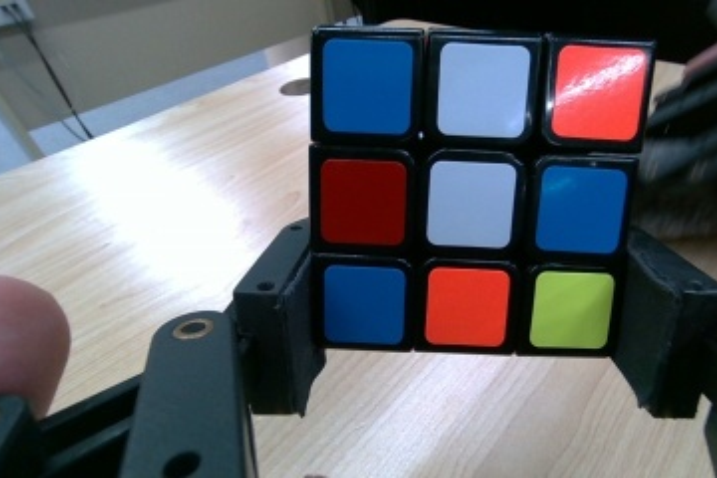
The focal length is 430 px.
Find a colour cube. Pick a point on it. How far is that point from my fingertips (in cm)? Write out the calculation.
Where the fingertips would meet: pixel (448, 267), depth ≈ 11.4 cm
Colour cube: pixel (478, 126), depth ≈ 7.9 cm
Ahead = object depth − fingertip depth = 7.9 − 11.4 = -3.5 cm
Right of the fingertips ≈ 0.3 cm
Down from the fingertips ≈ -2.8 cm
Total distance = √(ahead² + right² + down²) = √((-3.5)² + 0.3² + (-2.8)²) = 4.5 cm
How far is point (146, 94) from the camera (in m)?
1.398
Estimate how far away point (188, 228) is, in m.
0.296
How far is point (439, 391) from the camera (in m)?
0.192
